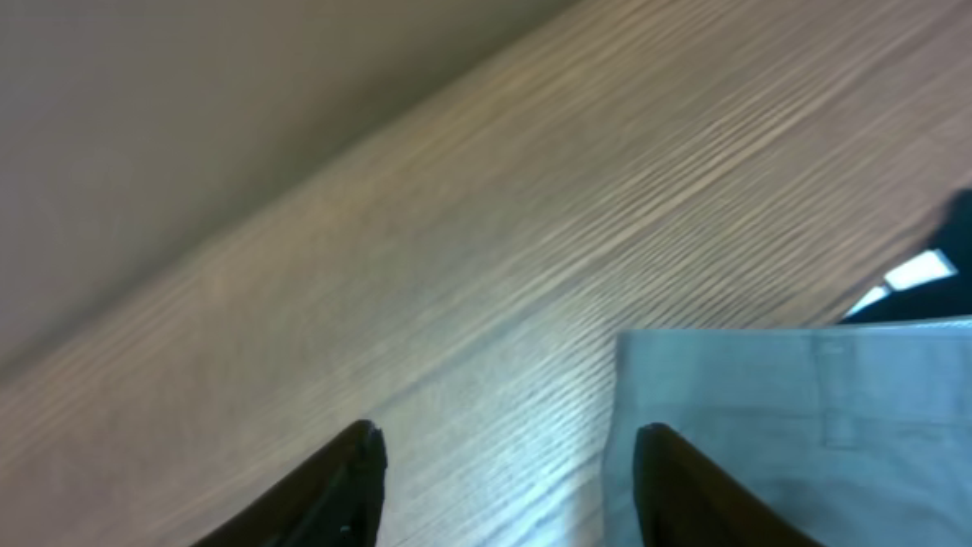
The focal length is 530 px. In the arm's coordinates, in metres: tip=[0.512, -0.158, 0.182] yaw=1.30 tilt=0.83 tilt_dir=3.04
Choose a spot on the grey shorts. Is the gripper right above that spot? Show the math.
Grey shorts: pixel (840, 438)
Going straight down, the gripper lands at: (576, 464)
Error right in the image ≈ 0.119 m
Error up in the image ≈ 0.011 m
Image right, in the arm's axes = (cos(yaw), sin(yaw)) = (cos(1.30), sin(1.30)) = (0.267, 0.964)
Image up, in the arm's axes = (-sin(yaw), cos(yaw)) = (-0.964, 0.267)
Move = error right × image right + error up × image up = 0.119 × (0.267, 0.964) + 0.011 × (-0.964, 0.267) = (0.021, 0.118) m
New position = tip + move = (0.512, -0.158) + (0.021, 0.118) = (0.533, -0.040) m
Length of the move = √(0.021² + 0.118²) = 0.120 m
Lined up (within 0.02 m)? 0.120 ≥ 0.02, so no
